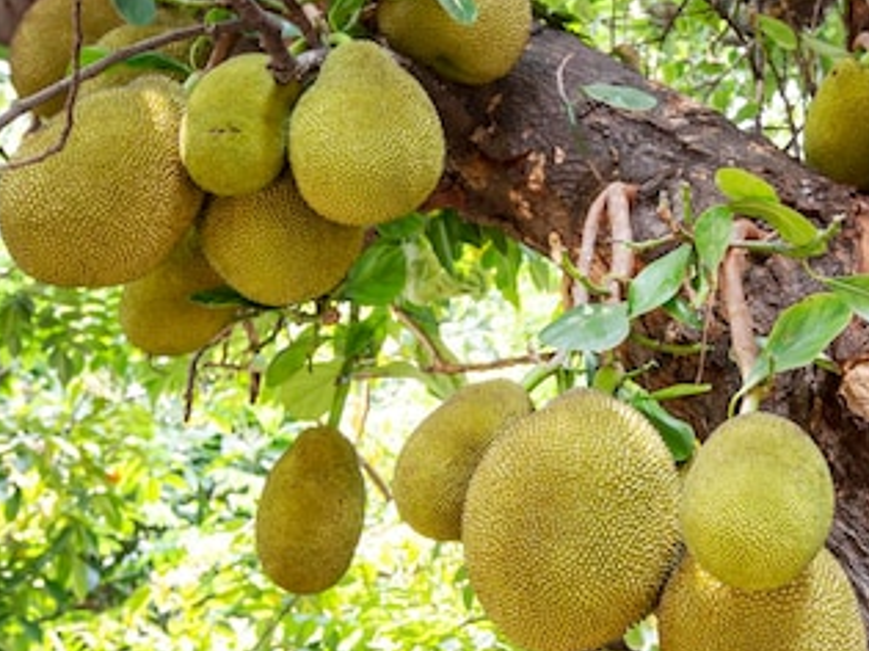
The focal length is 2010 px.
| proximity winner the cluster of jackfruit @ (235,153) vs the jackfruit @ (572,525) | The jackfruit. |
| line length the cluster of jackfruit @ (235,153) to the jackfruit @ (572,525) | 81 cm. |
